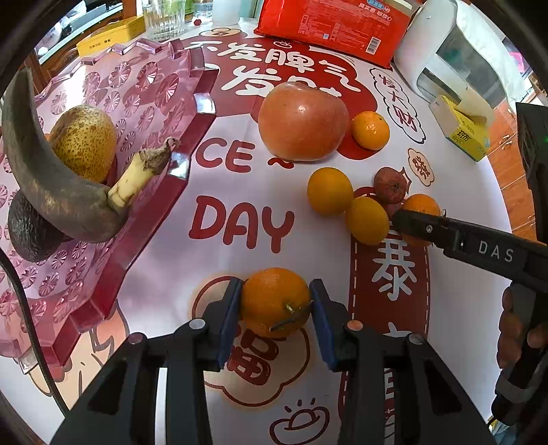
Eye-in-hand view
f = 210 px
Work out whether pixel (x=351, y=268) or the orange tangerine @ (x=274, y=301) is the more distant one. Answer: pixel (x=351, y=268)
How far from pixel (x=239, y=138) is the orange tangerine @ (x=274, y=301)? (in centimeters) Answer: 13.5 cm
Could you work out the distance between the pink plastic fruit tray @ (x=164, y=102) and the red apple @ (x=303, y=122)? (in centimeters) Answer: 10.3 cm
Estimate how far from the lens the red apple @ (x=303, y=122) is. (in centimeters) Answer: 12.7 cm
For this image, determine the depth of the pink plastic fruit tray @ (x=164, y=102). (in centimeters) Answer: 11.9 cm
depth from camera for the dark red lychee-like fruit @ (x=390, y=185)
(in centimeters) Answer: 15.2 cm
